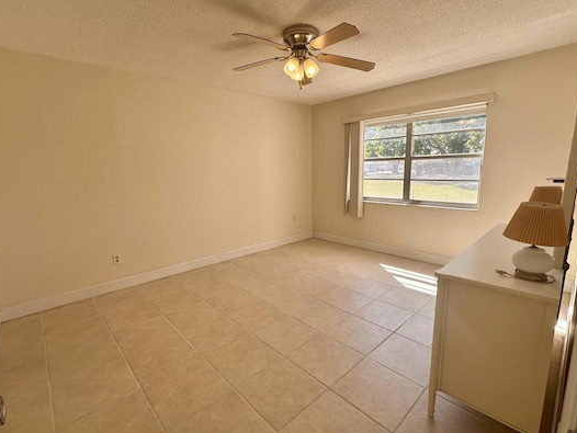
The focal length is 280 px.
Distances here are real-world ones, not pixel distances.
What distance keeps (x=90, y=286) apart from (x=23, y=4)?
2.41 m

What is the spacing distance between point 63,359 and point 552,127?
4.66m

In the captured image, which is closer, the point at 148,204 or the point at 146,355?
the point at 146,355

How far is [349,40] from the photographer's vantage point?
2.38 m

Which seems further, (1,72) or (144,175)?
(144,175)

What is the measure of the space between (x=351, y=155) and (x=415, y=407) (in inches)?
137

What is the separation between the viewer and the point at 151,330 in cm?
235

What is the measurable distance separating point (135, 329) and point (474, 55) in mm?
4044

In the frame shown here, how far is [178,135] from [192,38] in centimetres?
133

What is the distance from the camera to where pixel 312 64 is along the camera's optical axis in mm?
2165

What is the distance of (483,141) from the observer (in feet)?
10.5

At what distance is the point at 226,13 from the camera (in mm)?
1948

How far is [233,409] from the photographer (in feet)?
5.17

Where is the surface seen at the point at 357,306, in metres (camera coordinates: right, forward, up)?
(0.66, 2.66, -0.86)

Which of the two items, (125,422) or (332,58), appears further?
(332,58)

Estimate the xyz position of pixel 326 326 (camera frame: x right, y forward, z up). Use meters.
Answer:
(0.32, 2.35, -0.92)

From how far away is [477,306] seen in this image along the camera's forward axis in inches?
50.8

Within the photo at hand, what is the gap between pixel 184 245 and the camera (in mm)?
3655

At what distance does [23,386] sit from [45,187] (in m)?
1.70

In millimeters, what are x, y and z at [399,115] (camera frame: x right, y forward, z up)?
(1499, 3765, 1354)

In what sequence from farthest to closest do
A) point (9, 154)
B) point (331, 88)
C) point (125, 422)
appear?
1. point (331, 88)
2. point (9, 154)
3. point (125, 422)

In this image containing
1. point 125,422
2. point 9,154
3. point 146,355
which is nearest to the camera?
point 125,422

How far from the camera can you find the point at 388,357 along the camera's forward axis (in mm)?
1951
